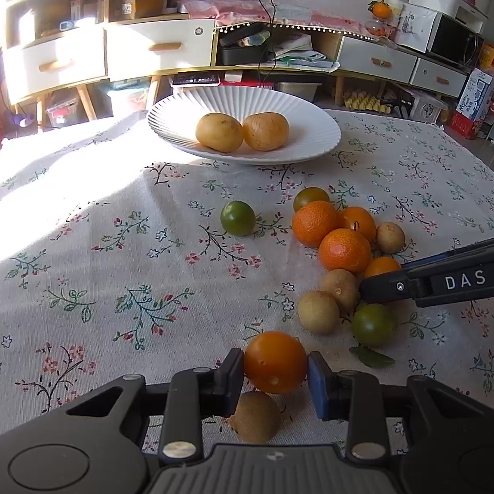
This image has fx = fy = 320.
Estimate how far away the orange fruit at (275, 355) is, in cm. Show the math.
Physical size ≈ 3.0 cm
Edges: (275, 331), (275, 394)
Apparent size = 394 − 331 = 63 px
Distance = focal length × physical size / apparent size = 320 × 3.0 / 63 = 15.2 cm
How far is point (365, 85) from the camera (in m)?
1.35
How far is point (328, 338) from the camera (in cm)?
19.8
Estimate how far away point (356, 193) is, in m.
0.30
